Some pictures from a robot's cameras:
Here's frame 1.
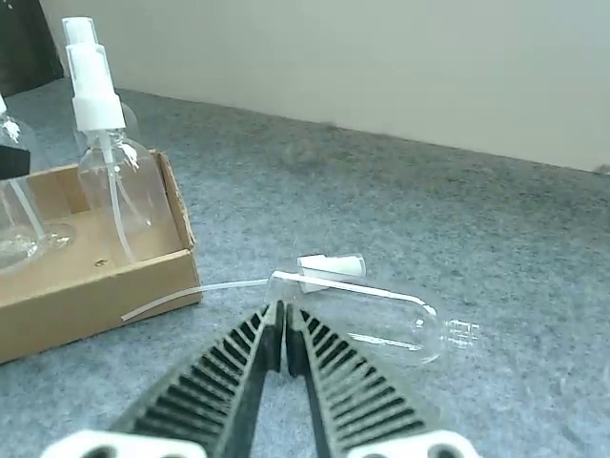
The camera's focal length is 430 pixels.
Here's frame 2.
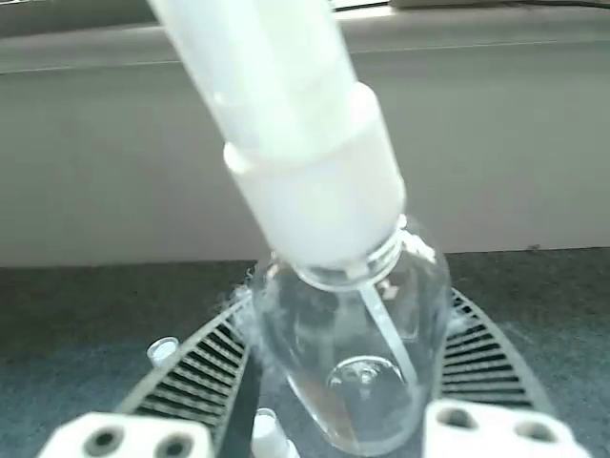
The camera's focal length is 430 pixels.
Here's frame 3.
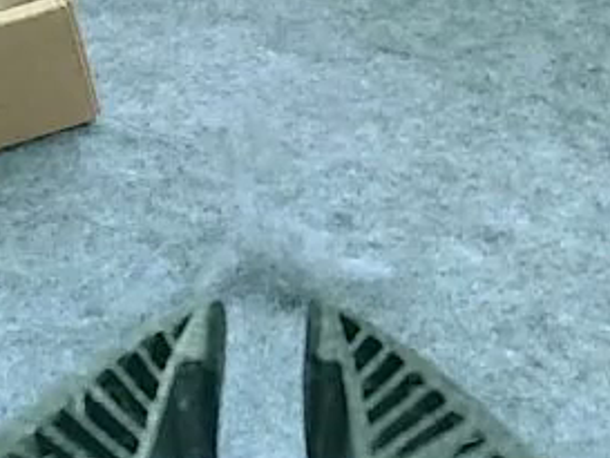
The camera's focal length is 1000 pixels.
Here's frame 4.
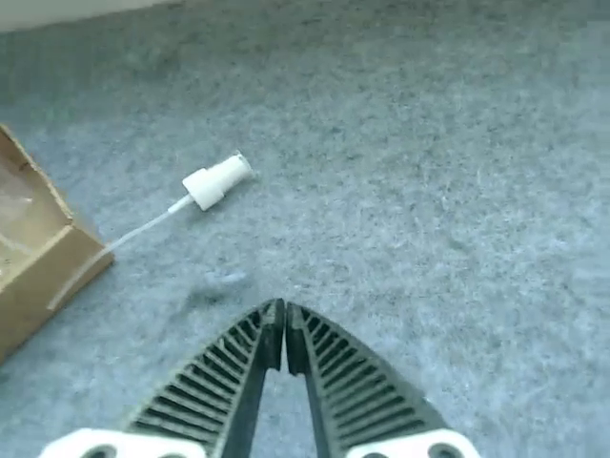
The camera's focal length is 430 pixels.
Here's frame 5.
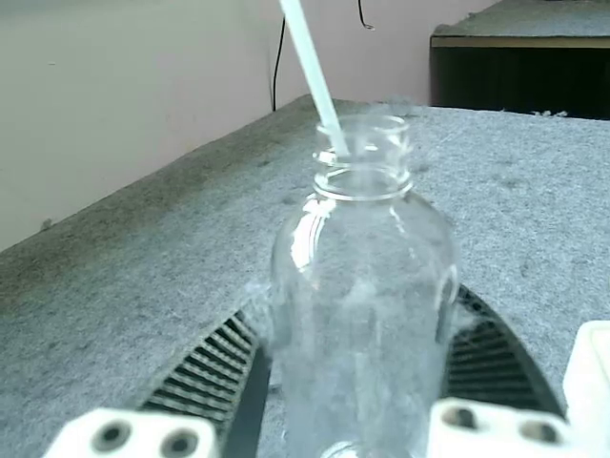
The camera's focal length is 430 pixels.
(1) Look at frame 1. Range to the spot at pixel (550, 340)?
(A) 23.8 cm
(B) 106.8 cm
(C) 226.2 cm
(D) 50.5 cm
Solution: A
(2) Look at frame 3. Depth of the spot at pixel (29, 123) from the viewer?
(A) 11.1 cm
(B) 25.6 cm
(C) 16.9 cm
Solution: B
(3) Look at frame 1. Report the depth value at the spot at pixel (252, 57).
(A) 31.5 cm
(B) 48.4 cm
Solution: B
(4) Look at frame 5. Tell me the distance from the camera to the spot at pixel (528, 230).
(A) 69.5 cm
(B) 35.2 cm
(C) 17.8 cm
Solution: B
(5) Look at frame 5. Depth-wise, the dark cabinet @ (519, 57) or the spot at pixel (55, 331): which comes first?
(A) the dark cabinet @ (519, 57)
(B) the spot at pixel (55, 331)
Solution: B
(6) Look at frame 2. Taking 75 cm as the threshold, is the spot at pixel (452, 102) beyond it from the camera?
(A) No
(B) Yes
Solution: A
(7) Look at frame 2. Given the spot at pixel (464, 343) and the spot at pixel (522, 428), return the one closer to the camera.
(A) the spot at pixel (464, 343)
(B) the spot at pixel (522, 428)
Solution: B
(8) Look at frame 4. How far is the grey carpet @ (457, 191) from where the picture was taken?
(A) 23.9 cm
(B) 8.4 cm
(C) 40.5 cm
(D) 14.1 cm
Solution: A
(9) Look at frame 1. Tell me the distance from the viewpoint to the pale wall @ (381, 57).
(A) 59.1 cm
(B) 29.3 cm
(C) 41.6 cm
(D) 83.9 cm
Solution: C
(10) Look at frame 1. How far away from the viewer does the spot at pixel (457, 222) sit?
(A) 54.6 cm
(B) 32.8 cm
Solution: B
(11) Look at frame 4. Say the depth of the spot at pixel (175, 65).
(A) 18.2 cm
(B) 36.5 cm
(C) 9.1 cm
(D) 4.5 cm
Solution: B
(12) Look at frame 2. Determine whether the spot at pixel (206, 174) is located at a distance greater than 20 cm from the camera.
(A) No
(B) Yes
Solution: B
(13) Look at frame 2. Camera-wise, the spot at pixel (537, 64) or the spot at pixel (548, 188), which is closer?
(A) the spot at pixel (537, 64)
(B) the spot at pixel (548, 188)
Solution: A
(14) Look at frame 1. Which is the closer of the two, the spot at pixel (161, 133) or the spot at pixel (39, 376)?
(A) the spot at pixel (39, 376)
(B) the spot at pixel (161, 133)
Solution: A
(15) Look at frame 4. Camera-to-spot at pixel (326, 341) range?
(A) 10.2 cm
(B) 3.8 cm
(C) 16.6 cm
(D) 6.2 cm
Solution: A
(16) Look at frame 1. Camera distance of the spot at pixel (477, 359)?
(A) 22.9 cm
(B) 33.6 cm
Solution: A
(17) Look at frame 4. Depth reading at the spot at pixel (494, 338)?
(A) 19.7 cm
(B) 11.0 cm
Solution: A
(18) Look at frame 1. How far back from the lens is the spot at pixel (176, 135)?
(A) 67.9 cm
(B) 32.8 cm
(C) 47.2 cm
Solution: C
